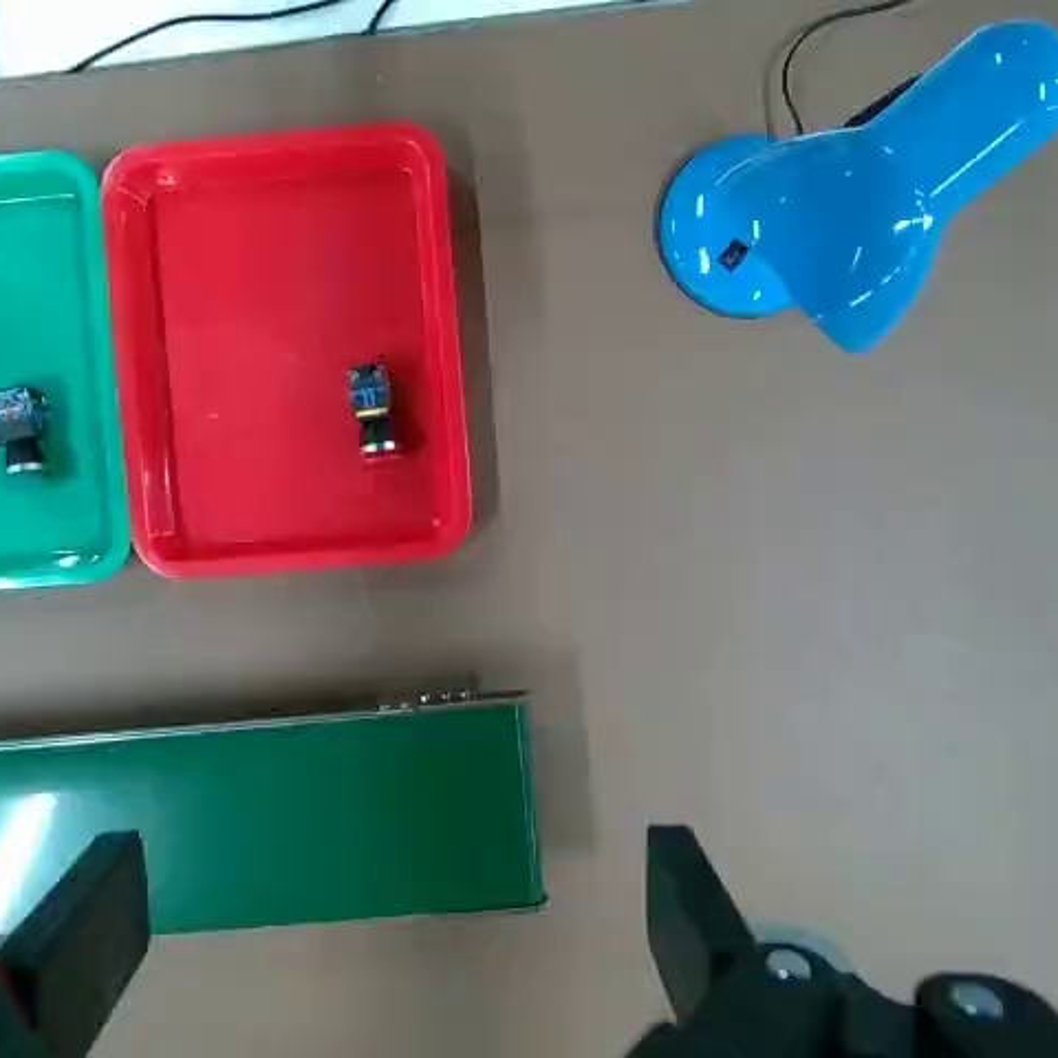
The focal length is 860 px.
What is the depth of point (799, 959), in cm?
9.5
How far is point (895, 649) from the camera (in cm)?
67.9
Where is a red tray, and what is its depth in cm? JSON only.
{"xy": [278, 263], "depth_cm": 67.4}
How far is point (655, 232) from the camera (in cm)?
67.0
